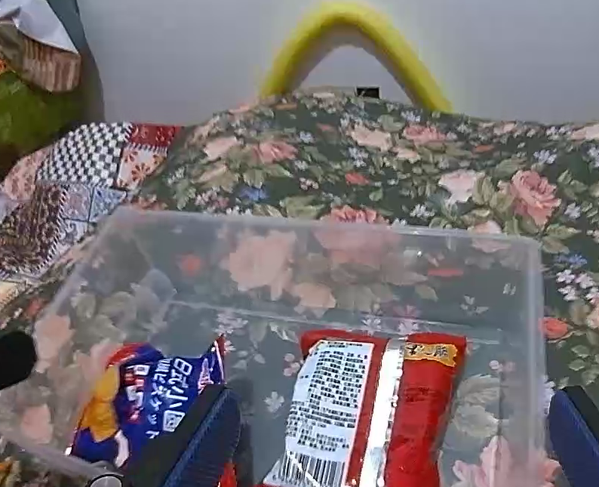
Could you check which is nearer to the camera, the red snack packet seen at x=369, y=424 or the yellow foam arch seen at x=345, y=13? The red snack packet
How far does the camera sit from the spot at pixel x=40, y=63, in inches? About 47.4 inches
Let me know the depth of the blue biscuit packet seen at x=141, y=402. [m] About 0.210 metres
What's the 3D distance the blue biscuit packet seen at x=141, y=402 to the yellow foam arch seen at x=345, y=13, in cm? About 116.3 centimetres
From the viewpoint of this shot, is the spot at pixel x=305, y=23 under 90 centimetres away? No
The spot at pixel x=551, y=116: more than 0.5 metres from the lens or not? Yes
